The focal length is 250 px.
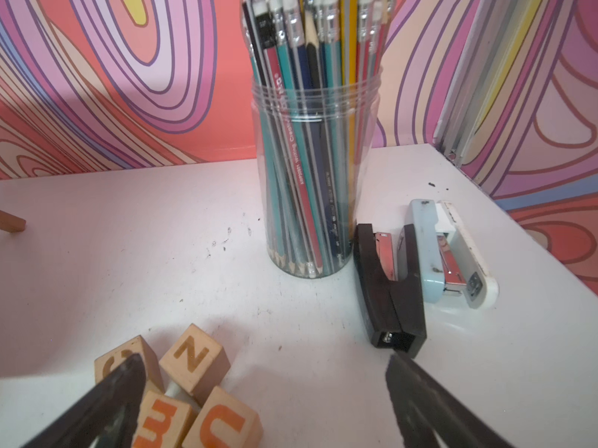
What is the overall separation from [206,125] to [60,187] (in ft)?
0.789

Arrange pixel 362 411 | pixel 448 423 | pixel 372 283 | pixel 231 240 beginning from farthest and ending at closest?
pixel 231 240 > pixel 372 283 > pixel 362 411 > pixel 448 423

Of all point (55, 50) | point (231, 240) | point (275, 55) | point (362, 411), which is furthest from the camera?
point (55, 50)

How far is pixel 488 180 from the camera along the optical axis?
39.9 cm

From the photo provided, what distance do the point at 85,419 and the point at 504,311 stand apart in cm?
27.0

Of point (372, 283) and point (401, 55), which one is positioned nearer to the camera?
point (372, 283)

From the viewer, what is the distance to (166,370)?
14.9 cm

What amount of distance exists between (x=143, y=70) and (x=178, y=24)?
79 mm

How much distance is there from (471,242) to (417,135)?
10.99 inches

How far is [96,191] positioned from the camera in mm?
338

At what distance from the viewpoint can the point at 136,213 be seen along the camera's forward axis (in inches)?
11.97

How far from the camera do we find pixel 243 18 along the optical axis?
0.132 m

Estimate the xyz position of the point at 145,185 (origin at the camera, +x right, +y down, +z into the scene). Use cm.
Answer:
(-23.0, -5.4, 35.0)

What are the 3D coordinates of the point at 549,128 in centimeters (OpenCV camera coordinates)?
(27.9, -10.0, 31.9)

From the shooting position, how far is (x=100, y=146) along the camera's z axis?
15.42 inches

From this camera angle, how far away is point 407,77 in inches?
15.66

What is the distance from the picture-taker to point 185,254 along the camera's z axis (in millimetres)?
255

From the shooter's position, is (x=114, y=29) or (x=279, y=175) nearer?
(x=279, y=175)

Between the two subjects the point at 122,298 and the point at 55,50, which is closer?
the point at 122,298

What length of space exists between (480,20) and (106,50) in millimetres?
512

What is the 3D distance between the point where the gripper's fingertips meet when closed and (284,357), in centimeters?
10.1

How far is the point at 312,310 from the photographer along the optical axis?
21.5 cm

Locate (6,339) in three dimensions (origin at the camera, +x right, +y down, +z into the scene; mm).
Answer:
(-247, 91, 183)

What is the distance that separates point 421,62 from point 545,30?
0.123 meters

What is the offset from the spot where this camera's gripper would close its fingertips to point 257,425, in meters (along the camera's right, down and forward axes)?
(-0.013, 0.054, 0.043)

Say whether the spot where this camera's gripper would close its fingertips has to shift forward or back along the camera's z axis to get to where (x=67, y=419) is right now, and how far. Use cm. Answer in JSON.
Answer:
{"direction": "back", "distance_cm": 3.6}

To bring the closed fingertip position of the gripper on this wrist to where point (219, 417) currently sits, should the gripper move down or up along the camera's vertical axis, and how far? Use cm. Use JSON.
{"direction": "down", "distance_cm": 4.7}
